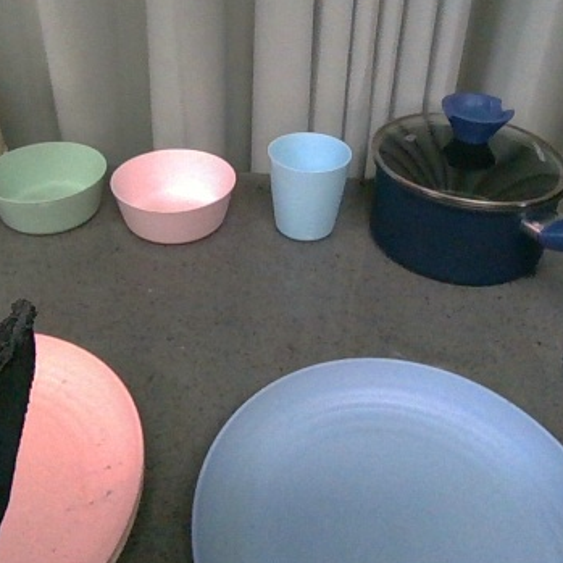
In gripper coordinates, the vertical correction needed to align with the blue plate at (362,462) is 10.6 inches down.
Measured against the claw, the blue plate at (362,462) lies right.
